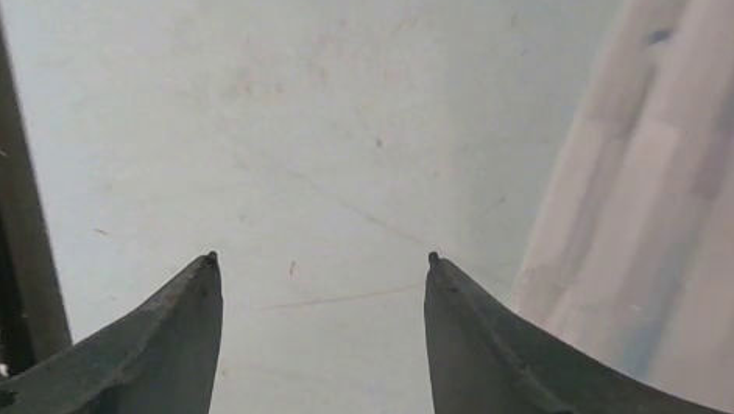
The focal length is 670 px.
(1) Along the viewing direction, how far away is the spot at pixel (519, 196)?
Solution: ~348 millimeters
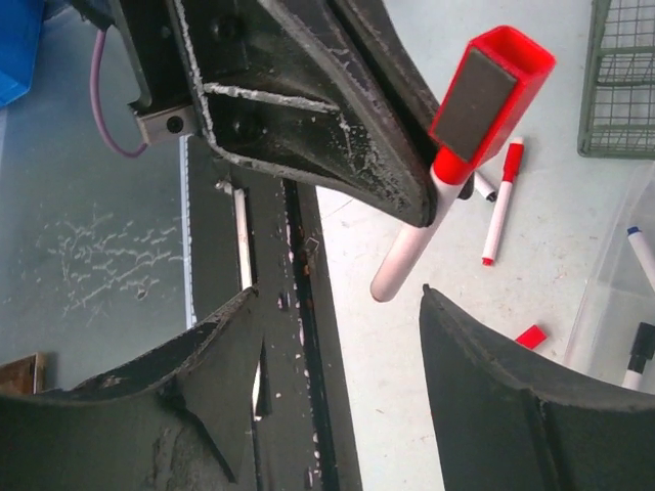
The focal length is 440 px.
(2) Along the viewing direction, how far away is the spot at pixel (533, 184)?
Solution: ~357 millimeters
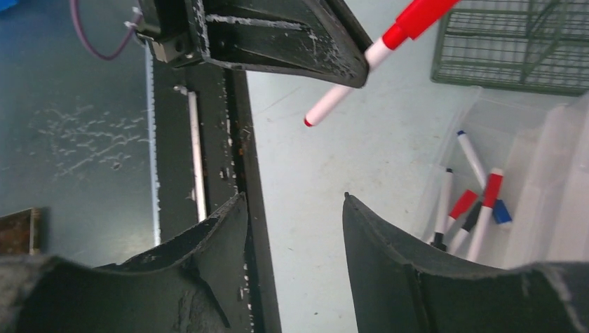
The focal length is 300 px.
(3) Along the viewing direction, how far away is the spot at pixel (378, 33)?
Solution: ~391 millimeters
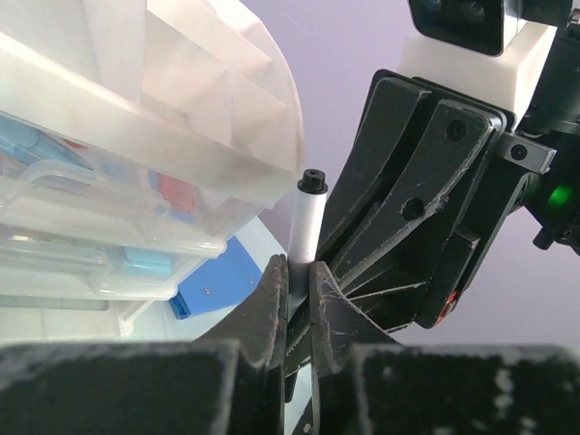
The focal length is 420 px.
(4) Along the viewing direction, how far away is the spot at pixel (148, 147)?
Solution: ~218 millimeters
